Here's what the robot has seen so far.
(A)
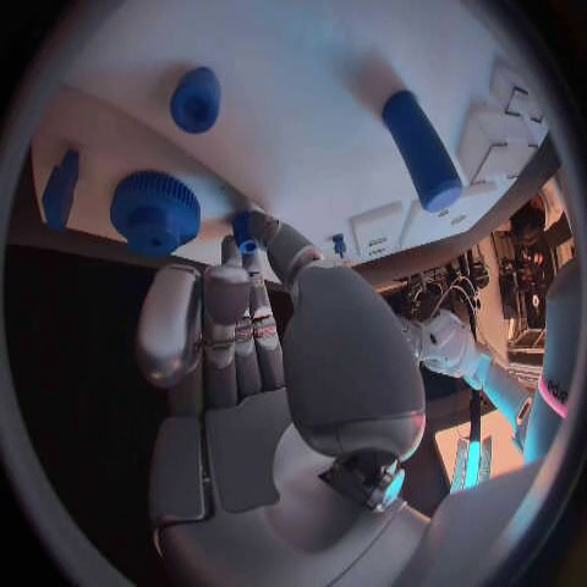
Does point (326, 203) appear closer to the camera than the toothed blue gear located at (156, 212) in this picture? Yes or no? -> No.
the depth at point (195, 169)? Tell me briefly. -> Somewhere near 7.2 centimeters.
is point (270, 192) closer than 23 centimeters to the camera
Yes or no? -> Yes.
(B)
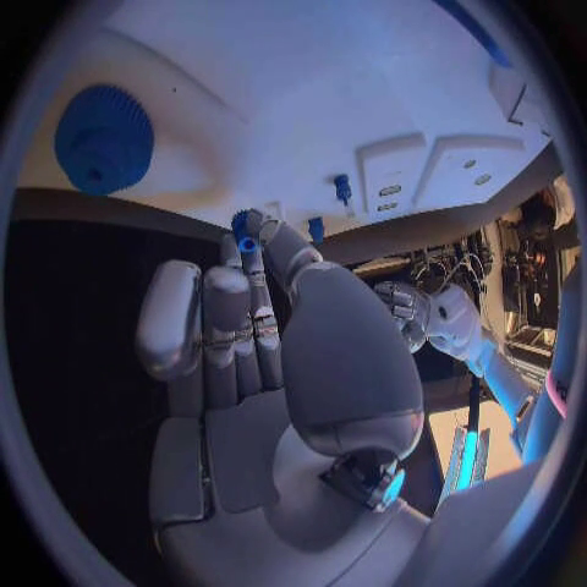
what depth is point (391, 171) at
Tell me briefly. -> Looks like 10.8 centimeters.
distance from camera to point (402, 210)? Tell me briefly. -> Somewhere near 18.7 centimeters.
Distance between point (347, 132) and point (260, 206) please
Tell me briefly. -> About 10.5 centimeters, straight-line.
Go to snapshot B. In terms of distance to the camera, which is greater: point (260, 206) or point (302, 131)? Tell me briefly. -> point (260, 206)
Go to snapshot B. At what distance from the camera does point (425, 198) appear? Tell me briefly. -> Close to 14.9 centimeters.
